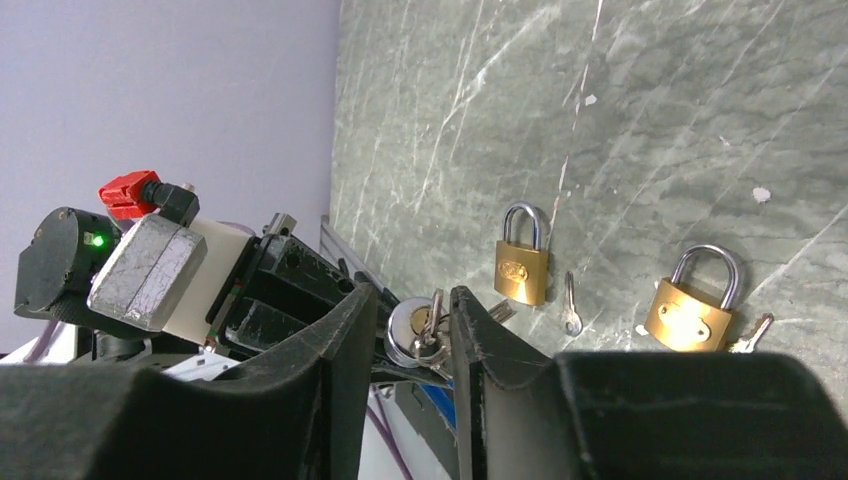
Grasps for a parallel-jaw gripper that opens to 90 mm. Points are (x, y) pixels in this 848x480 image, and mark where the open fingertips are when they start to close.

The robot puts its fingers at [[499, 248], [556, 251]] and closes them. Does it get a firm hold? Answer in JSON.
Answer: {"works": true}

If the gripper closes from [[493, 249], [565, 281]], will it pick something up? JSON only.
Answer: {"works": true}

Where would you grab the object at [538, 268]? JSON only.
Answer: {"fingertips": [[493, 242], [565, 274]]}

